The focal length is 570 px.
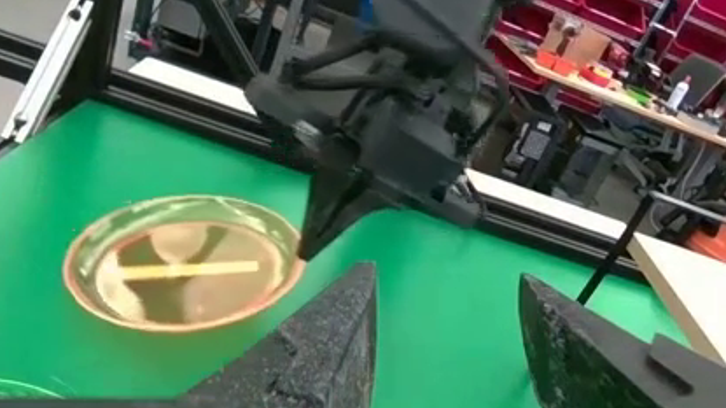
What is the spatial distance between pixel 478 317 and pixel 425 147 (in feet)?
0.793

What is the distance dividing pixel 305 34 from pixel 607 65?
172.4cm

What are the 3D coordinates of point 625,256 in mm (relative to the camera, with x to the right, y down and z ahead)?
(333, 66, 706)

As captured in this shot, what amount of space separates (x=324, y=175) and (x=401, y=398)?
16.1cm

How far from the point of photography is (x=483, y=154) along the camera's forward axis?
300.1cm

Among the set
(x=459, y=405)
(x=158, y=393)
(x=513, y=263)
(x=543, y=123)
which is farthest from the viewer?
(x=543, y=123)

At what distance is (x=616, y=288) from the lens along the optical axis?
2.141 feet

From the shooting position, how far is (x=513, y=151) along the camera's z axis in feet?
9.260

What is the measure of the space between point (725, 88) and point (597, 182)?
1201mm

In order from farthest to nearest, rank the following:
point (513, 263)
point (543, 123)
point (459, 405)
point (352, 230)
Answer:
point (543, 123), point (513, 263), point (352, 230), point (459, 405)

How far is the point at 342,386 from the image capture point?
0.073 metres

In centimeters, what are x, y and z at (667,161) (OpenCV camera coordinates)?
(188.6, -26.0, 341.8)

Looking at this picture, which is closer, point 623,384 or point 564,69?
point 623,384

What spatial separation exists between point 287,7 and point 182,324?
241.8 cm

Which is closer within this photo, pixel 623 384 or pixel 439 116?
pixel 623 384

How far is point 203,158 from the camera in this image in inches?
22.62

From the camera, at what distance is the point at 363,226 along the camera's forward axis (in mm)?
571

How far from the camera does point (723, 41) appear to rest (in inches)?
155.20

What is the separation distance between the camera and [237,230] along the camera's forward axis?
1.562ft

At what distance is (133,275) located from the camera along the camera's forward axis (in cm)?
39.8

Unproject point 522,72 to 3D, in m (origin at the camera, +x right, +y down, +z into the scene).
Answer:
(0.890, -0.733, 3.109)

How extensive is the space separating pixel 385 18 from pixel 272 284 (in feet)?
0.724

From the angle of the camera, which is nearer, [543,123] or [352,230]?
[352,230]
